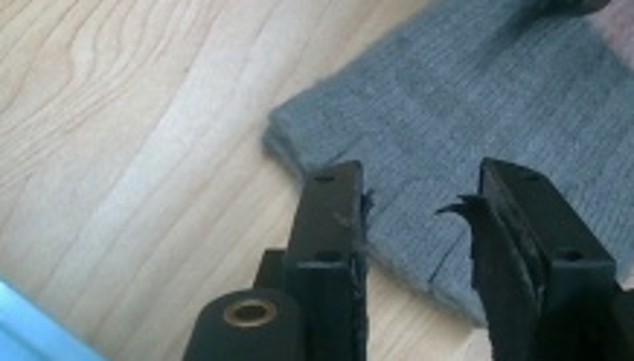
Question: Need depth of the glove at pixel [504, 97] from the camera. Use m.
Answer: Depth: 0.208 meters.

Question: Where along the depth axis is the spot at pixel [338, 138], counting from the camera? Use m.
Answer: Close to 0.203 meters.

Question: Quick one: depth of the spot at pixel [239, 286]? Use m.
Answer: It's roughly 0.191 meters from the lens.

Question: How far away does the spot at pixel [356, 289] sit from the point where this was shot? Use m.
Answer: Roughly 0.083 meters.

Question: What distance is the spot at pixel [600, 176] from the camera at? Use m.
Answer: 0.198 meters from the camera.

